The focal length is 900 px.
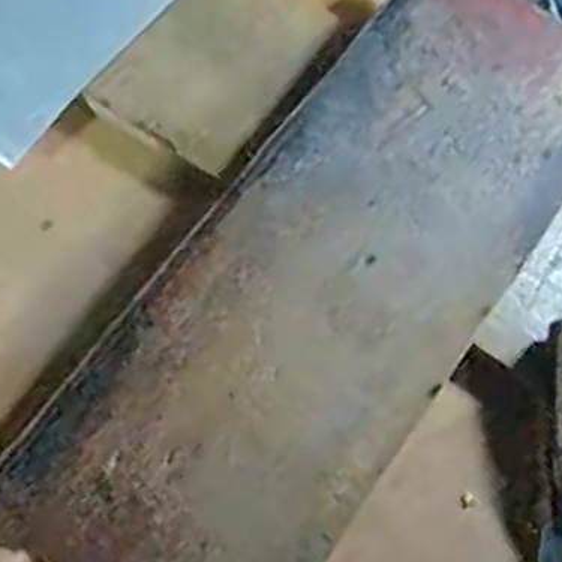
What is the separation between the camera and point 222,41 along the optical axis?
639mm

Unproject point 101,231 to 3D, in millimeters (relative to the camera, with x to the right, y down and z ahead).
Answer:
(-117, -33, 593)

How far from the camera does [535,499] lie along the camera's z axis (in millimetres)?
533

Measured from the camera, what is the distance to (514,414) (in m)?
0.549

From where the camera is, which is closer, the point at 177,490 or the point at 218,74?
the point at 177,490

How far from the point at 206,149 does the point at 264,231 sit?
8.9 centimetres

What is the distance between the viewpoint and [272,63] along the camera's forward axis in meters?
0.642

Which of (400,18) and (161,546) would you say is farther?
(400,18)

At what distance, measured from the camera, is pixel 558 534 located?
1.730ft

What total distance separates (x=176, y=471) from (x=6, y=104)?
0.269m

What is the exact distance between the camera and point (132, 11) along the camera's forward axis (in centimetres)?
62.5

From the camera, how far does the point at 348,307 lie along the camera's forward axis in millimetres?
542

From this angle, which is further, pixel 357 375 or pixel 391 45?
pixel 391 45

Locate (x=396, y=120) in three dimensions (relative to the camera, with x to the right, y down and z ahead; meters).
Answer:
(0.075, -0.105, 0.579)

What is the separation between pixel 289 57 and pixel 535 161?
19.7cm

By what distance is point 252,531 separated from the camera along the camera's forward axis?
508 millimetres

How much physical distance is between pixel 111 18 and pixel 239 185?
16.3 cm

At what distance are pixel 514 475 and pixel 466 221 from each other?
0.158 meters

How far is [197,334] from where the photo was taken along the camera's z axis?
53.6 centimetres

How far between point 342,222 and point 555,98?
0.560 ft

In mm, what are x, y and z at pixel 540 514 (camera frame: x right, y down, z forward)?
(153, 138, 530)
